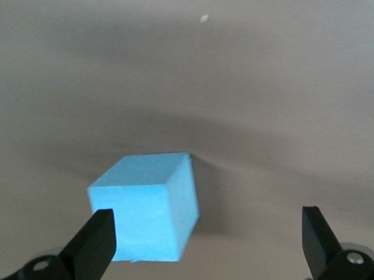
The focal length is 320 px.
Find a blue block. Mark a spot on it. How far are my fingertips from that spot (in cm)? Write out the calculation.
Where the fingertips would meet: pixel (209, 215), depth ≈ 16.4 cm
Blue block: pixel (147, 203), depth ≈ 21.5 cm
Ahead = object depth - fingertip depth = 21.5 - 16.4 = 5.1 cm
Right of the fingertips ≈ -4.5 cm
Down from the fingertips ≈ 1.1 cm
Straight-line distance = sqrt(ahead^2 + right^2 + down^2) = sqrt(5.1^2 + (-4.5)^2 + 1.1^2) = 6.9 cm
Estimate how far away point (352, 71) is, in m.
0.236
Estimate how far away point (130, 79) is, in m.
0.266
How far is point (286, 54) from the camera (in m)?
0.241
